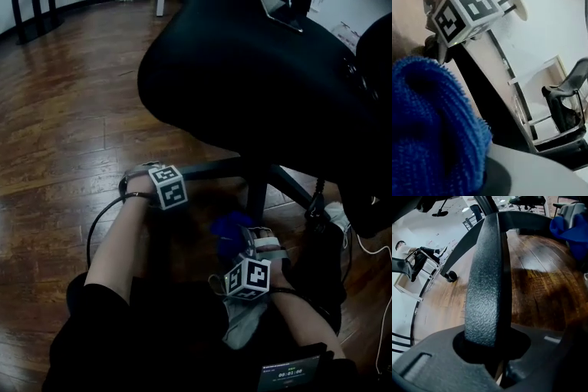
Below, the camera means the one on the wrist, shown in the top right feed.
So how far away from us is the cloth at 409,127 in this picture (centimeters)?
5.5 cm
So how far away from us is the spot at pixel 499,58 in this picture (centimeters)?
239.8 cm
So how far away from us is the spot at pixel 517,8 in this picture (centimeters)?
207.9 cm
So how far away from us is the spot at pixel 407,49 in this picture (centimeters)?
22.8 cm
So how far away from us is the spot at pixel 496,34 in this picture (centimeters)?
254.9 cm
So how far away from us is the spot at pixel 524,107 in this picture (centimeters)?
279.0 cm
